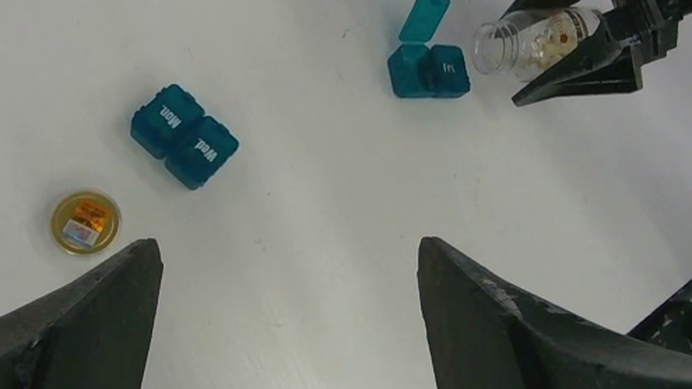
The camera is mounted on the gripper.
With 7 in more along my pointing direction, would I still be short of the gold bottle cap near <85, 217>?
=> No
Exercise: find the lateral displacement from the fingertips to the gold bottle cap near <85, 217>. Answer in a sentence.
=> That's 4.5 in to the left.
